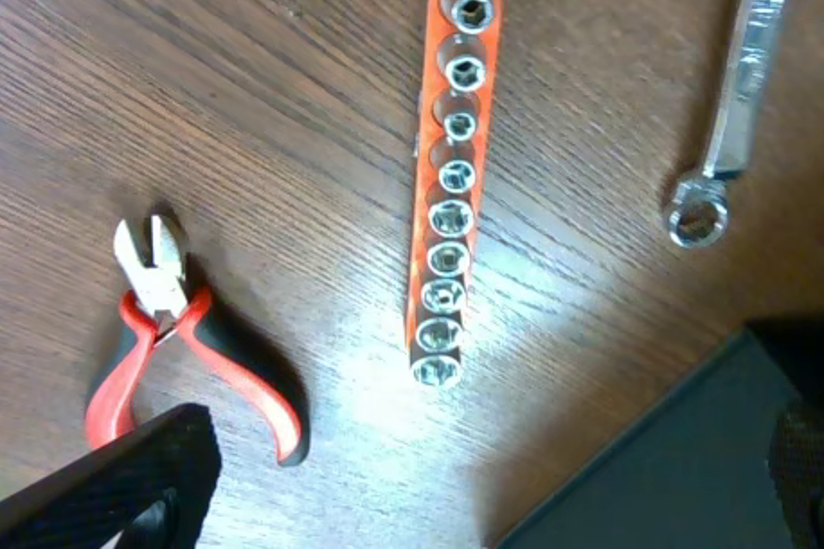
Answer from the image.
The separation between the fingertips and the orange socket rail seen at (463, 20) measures 8 cm.
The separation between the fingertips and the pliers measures 11 cm.
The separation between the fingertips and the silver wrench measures 11 cm.
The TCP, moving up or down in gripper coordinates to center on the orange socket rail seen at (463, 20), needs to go 6 cm up.
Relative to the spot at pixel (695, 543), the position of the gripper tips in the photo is higher.
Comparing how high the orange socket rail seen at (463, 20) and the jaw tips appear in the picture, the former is higher.
